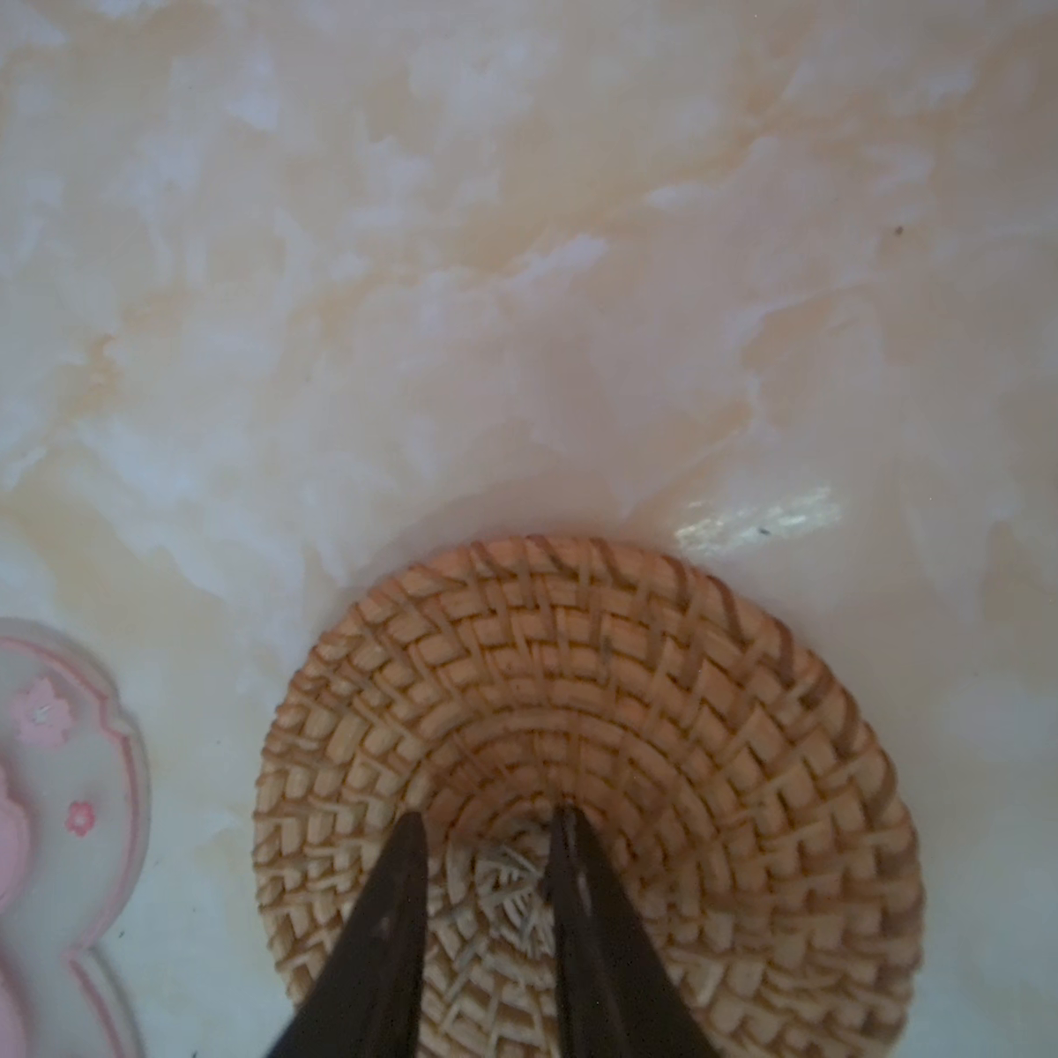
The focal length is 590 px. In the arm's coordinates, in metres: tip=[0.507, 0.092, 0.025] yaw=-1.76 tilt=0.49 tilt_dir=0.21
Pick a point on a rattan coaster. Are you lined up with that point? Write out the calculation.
Rattan coaster: at (586, 732)
Spot straight below the gripper: (487, 842)
Offset right in the image ≈ 0.016 m
Offset up in the image ≈ 0.019 m
Image right, in the arm's axes = (cos(yaw), sin(yaw)) = (cos(-1.76), sin(-1.76)) = (-0.188, -0.982)
Image up, in the arm's axes = (-sin(yaw), cos(yaw)) = (0.982, -0.188)
Move = offset right · image right + offset up · image up = 0.016 · (-0.188, -0.982) + 0.019 · (0.982, -0.188) = (0.016, -0.019) m
Goal = tip + move = (0.507, 0.092) + (0.016, -0.019) = (0.523, 0.073) m
Length of the move = √(0.016² + (-0.019)²) = 0.025 m
Lined up (within 0.02 m)? 0.025 ≥ 0.02, so no
